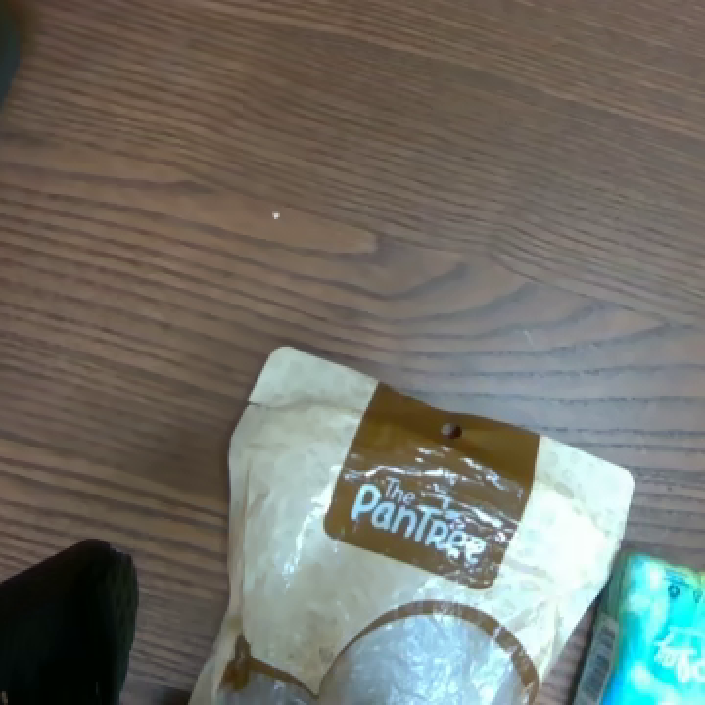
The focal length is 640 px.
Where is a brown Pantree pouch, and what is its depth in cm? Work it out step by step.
Position in the image: (427, 521)
Edges: (230, 522), (567, 638)
Size in pixels = sqrt((567 - 230)^2 + (638 - 522)^2) = 356 px
Real size ≈ 13.3 cm
Depth = focal length * real size / size in pixels = 640 * 13.3 / 356 = 23.9 cm
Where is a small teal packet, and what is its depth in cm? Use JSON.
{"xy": [668, 649], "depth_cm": 23.0}
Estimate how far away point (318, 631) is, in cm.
21.4
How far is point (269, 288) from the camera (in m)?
0.264
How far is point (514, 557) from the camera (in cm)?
23.6
